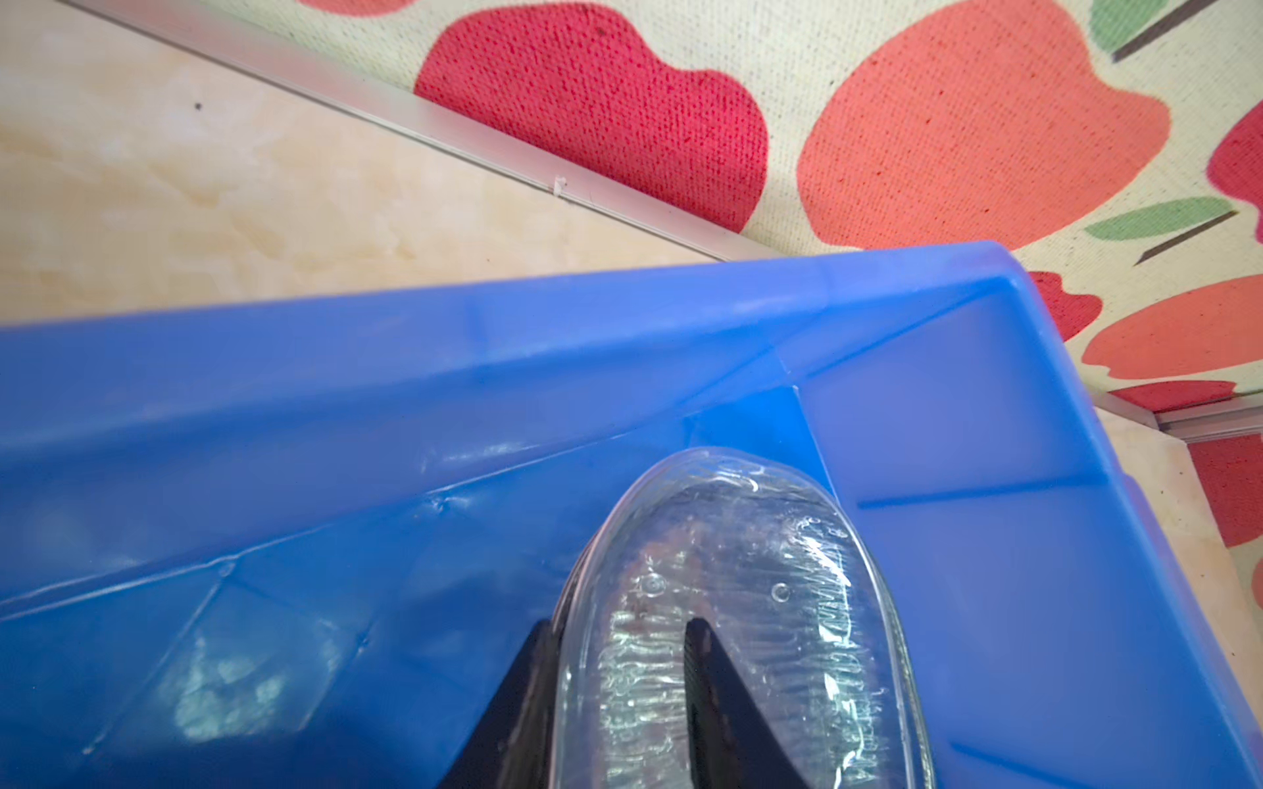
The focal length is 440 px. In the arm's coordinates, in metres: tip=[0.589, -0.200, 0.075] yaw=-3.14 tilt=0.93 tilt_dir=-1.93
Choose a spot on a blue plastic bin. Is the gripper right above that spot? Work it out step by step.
Blue plastic bin: pixel (309, 554)
Spot straight below the gripper: (548, 621)
Error right in the image: about -0.066 m
Error up in the image: about 0.017 m
Image right, in the arm's axes = (cos(yaw), sin(yaw)) = (cos(-3.14), sin(-3.14)) = (-1.000, -0.002)
Image up, in the arm's axes = (-sin(yaw), cos(yaw)) = (0.002, -1.000)
Move = error right * image right + error up * image up = -0.066 * (-1.000, -0.002) + 0.017 * (0.002, -1.000) = (0.066, -0.017) m
Goal = tip + move = (0.589, -0.200) + (0.066, -0.017) = (0.655, -0.217) m
Distance to move = sqrt(0.066^2 + (-0.017)^2) = 0.068 m
Lined up (within 0.02 m)? 0.068 >= 0.02, so no
